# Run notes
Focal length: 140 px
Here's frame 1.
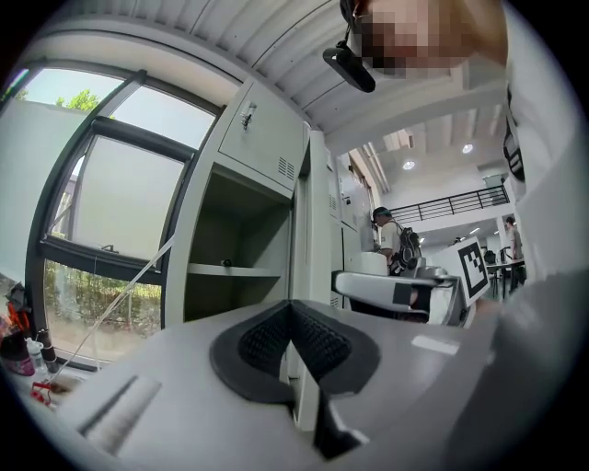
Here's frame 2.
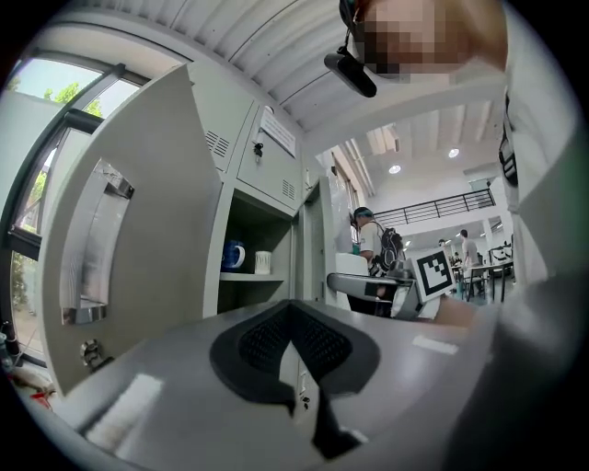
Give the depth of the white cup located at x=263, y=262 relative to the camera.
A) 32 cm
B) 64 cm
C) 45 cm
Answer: C)
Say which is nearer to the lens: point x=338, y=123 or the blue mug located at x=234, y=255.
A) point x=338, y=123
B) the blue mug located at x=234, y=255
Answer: B)
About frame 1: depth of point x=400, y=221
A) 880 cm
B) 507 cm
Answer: B)
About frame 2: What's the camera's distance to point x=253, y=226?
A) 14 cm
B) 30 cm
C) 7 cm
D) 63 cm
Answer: D)
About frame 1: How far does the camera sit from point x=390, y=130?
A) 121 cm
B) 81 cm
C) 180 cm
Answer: A)
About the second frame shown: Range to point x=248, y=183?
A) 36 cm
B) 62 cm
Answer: A)
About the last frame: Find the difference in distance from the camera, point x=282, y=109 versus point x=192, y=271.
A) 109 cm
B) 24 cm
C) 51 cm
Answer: A)
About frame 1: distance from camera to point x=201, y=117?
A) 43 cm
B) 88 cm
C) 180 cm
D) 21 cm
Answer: B)
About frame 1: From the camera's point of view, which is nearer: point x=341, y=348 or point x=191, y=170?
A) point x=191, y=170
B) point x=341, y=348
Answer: B)
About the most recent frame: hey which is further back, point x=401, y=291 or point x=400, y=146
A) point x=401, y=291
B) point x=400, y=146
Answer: B)
